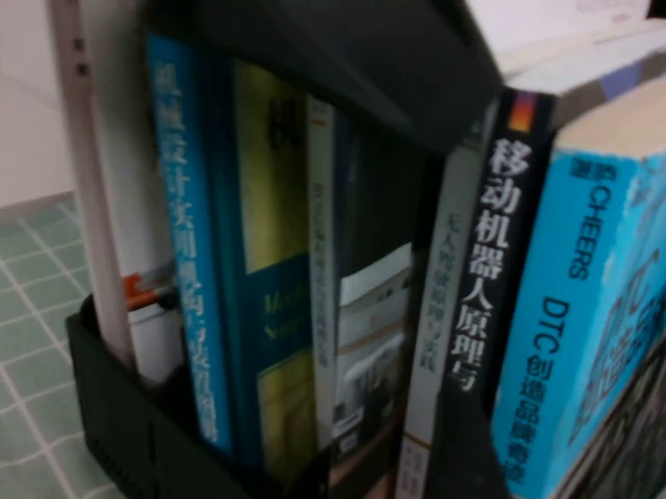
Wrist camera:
**Question:** Can you tell how far point [196, 358] is from the camera? I need it in cm. Round it.
**Answer:** 25

**Question:** camera to point [20, 325] distance pls
I need it in cm. Round it.
**Answer:** 49

**Question:** In terms of distance to the camera, which is greater: point [121, 86] or point [543, 207]?
**Answer:** point [121, 86]

**Question:** Could you estimate how far point [535, 207] is from the camera? I need it in cm. Round it.
**Answer:** 18

**Question:** Which of point [380, 258] and point [406, 374] is at the front, depth-wise?
**Answer:** point [380, 258]

**Question:** How far apart, point to point, are point [535, 207] and point [406, 374]? I need it in cm. Round it.
**Answer:** 10

